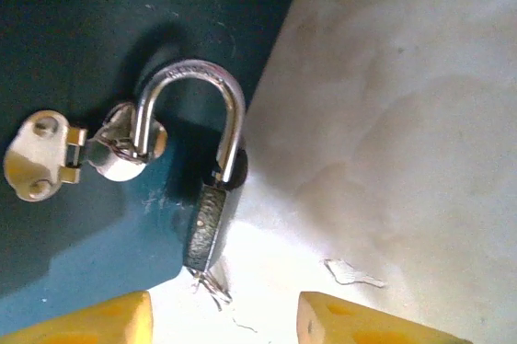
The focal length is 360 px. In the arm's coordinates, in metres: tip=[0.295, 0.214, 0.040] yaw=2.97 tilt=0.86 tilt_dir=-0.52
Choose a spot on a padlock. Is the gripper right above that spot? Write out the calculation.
Padlock: at (209, 220)
Spot straight below the gripper: (295, 272)
Gap right in the picture ≈ -0.015 m
Gap up in the picture ≈ 0.019 m
Picture right, in the arm's axes = (cos(yaw), sin(yaw)) = (cos(2.97), sin(2.97)) = (-0.985, 0.171)
Picture up, in the arm's axes = (-sin(yaw), cos(yaw)) = (-0.171, -0.985)
Move = gap right * picture right + gap up * picture up = -0.015 * (-0.985, 0.171) + 0.019 * (-0.171, -0.985) = (0.012, -0.021) m
New position = tip + move = (0.295, 0.214) + (0.012, -0.021) = (0.307, 0.193) m
Distance to move = sqrt(0.012^2 + (-0.021)^2) = 0.024 m
Lined up (within 0.02 m)? 0.024 >= 0.02, so no
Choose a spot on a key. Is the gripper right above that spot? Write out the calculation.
Key: at (218, 292)
Spot straight below the gripper: (295, 272)
Gap right in the picture ≈ -0.036 m
Gap up in the picture ≈ -0.021 m
Picture right, in the arm's axes = (cos(yaw), sin(yaw)) = (cos(2.97), sin(2.97)) = (-0.985, 0.171)
Picture up, in the arm's axes = (-sin(yaw), cos(yaw)) = (-0.171, -0.985)
Move = gap right * picture right + gap up * picture up = -0.036 * (-0.985, 0.171) + (-0.021) * (-0.171, -0.985) = (0.039, 0.015) m
New position = tip + move = (0.295, 0.214) + (0.039, 0.015) = (0.334, 0.229) m
Distance to move = sqrt(0.039^2 + 0.015^2) = 0.042 m
Lined up (within 0.02 m)? 0.042 >= 0.02, so no
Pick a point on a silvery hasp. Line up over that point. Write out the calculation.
Silvery hasp: at (43, 155)
Spot straight below the gripper: (295, 272)
Gap right in the picture ≈ -0.017 m
Gap up in the picture ≈ 0.042 m
Picture right, in the arm's axes = (cos(yaw), sin(yaw)) = (cos(2.97), sin(2.97)) = (-0.985, 0.171)
Picture up, in the arm's axes = (-sin(yaw), cos(yaw)) = (-0.171, -0.985)
Move = gap right * picture right + gap up * picture up = -0.017 * (-0.985, 0.171) + 0.042 * (-0.171, -0.985) = (0.010, -0.044) m
New position = tip + move = (0.295, 0.214) + (0.010, -0.044) = (0.305, 0.170) m
Distance to move = sqrt(0.010^2 + (-0.044)^2) = 0.045 m
Lined up before the move (within 0.02 m)? 0.045 >= 0.02, so no
